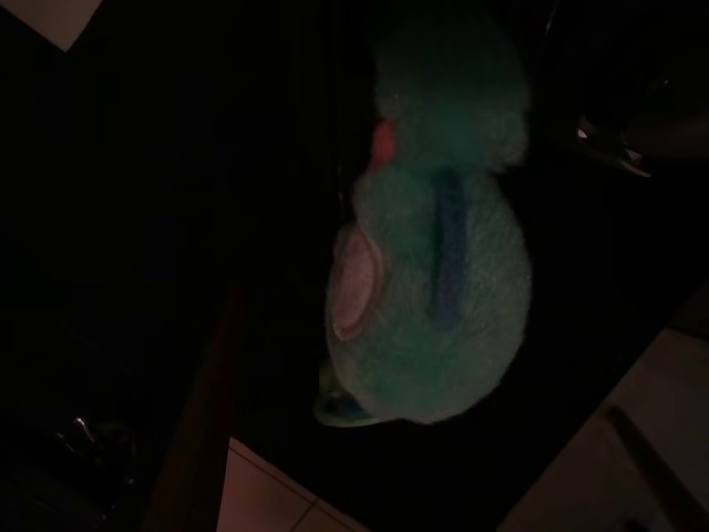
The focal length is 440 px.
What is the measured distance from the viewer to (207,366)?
0.433m

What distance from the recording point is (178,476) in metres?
0.312

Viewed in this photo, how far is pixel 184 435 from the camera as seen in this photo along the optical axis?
13.70 inches

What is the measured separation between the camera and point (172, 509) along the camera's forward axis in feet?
0.937
